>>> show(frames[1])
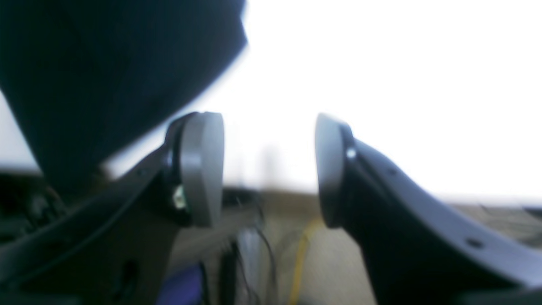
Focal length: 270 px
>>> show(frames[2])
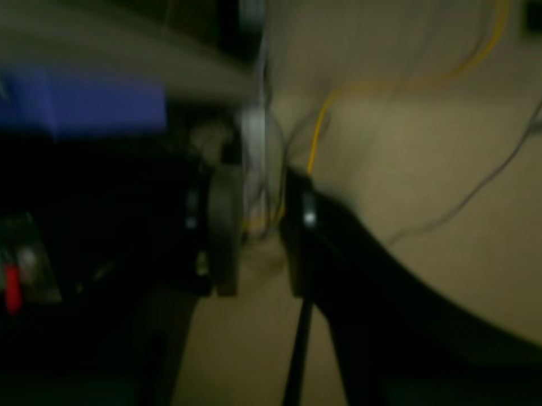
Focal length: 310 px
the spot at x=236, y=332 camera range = 884 mm.
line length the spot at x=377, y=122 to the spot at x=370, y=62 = 119 mm.
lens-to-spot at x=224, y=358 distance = 919 mm.
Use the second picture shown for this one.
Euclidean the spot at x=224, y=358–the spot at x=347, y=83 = 820 mm.
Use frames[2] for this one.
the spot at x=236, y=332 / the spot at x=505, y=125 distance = 809 mm.
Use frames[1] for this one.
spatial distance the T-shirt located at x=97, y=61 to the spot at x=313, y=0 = 164 mm.
